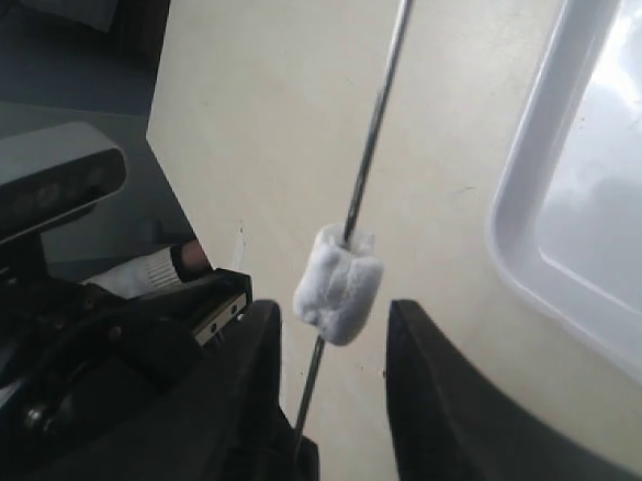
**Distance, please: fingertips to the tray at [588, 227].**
0.132 m

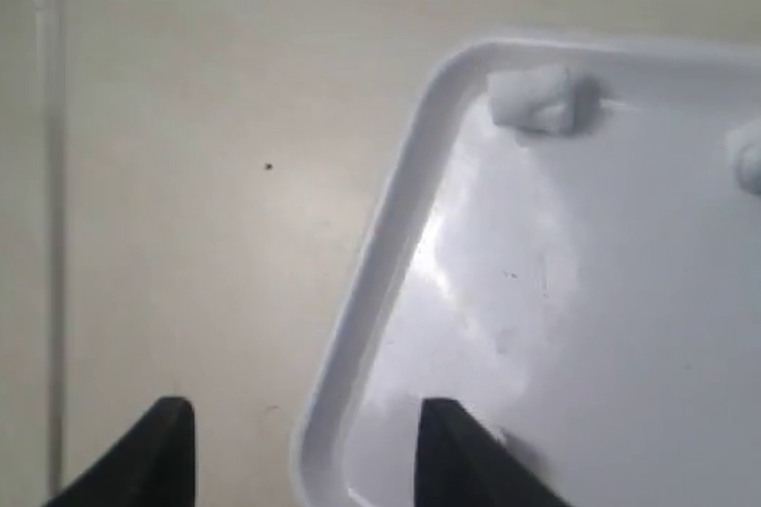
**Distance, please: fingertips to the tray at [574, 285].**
0.134 m

